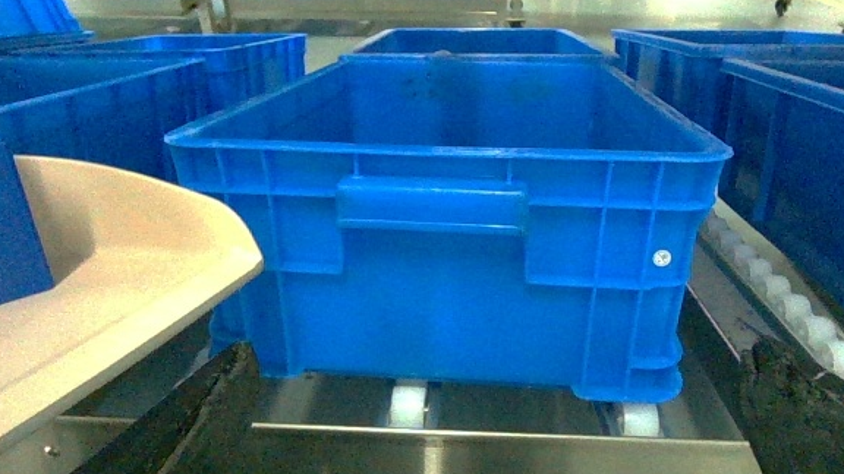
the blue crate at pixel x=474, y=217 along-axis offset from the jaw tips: 19 centimeters
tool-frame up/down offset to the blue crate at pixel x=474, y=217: 8 centimeters down
